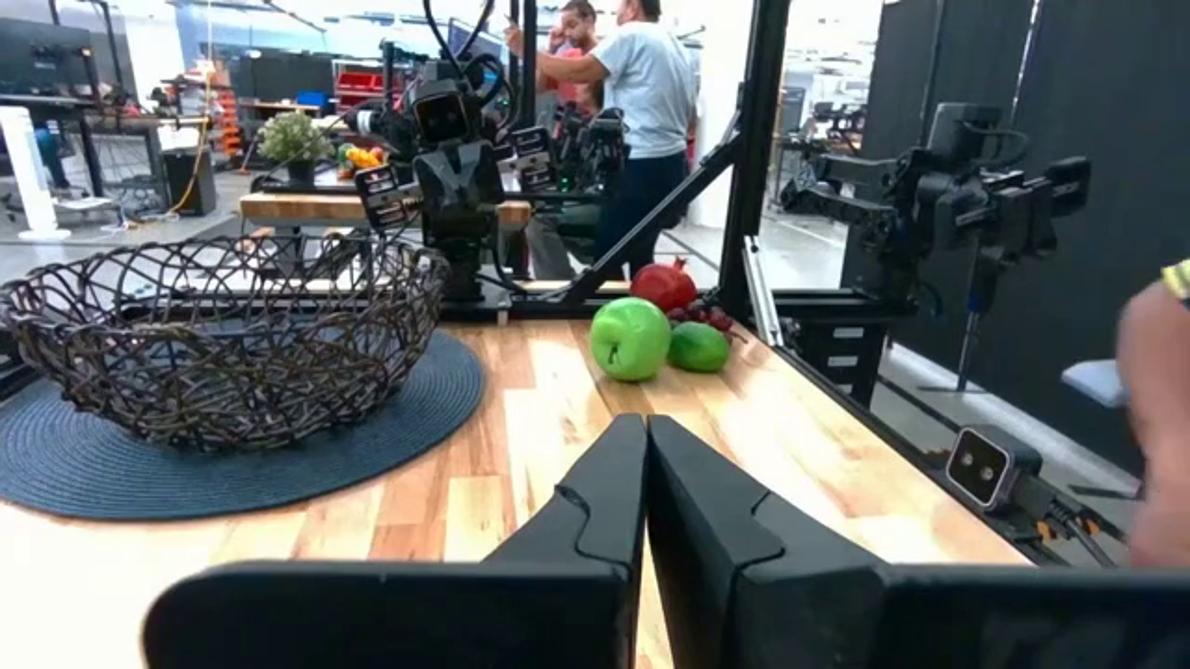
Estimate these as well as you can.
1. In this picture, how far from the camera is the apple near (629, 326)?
568 mm or so.
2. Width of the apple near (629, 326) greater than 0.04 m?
yes
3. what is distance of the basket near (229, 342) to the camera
It's 368 mm away.
